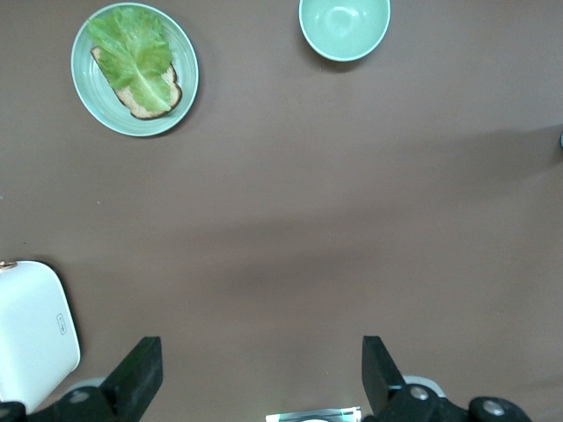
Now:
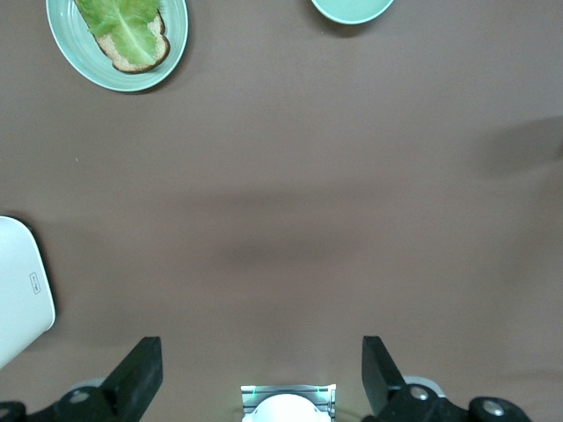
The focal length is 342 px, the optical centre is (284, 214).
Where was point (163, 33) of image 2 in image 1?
[175, 82]
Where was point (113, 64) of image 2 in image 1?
[131, 113]
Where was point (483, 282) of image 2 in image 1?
[495, 291]
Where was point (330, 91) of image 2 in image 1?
[331, 122]
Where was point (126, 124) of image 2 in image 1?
[144, 166]
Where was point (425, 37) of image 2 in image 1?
[414, 67]
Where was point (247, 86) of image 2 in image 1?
[255, 123]
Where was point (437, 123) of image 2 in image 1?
[434, 143]
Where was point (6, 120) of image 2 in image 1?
[33, 170]
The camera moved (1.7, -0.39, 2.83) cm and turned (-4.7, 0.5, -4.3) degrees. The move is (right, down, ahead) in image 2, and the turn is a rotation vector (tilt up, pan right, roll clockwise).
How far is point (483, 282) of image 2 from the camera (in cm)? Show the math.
In image 1: (495, 291)
Lens distortion: small
Without the rotation = (495, 291) rotated by (4.7, -0.5, 4.3) degrees = (482, 277)
Disparity in y = 277 − 282 = -5 px, too small to triangulate
Estimated depth ≈ 63.1 cm
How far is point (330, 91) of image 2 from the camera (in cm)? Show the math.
In image 1: (331, 122)
Lens distortion: small
Without the rotation = (331, 122) rotated by (4.7, -0.5, 4.3) degrees = (337, 95)
Disparity in x = 337 − 330 = 7 px, too small to triangulate
Estimated depth ≈ 53.5 cm
